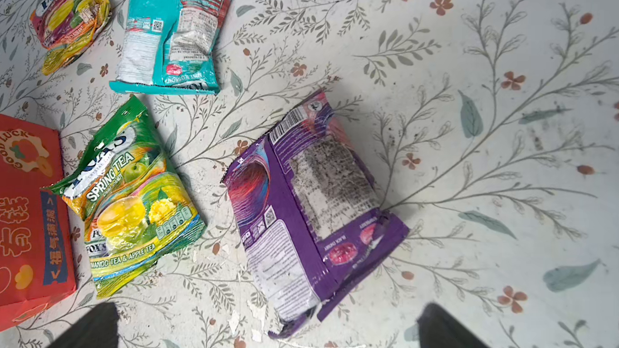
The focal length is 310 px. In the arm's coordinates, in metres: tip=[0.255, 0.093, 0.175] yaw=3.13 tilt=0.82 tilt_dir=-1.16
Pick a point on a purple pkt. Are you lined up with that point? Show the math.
Purple pkt: pixel (318, 234)
Going straight down, the gripper lands at: (344, 277)
Offset right in the picture ≈ -0.014 m
Offset up in the picture ≈ 0.025 m
Picture right, in the arm's axes = (cos(yaw), sin(yaw)) = (cos(3.13), sin(3.13)) = (-1.000, 0.012)
Picture up, in the arm's axes = (-sin(yaw), cos(yaw)) = (-0.012, -1.000)
Move = offset right × picture right + offset up × picture up = -0.014 × (-1.000, 0.012) + 0.025 × (-0.012, -1.000) = (0.014, -0.025) m
Goal = tip + move = (0.255, 0.093) + (0.014, -0.025) = (0.269, 0.068) m
Distance to move = √(0.014² + (-0.025)²) = 0.029 m
Lined up (within 0.02 m)? 0.029 ≥ 0.02, so no
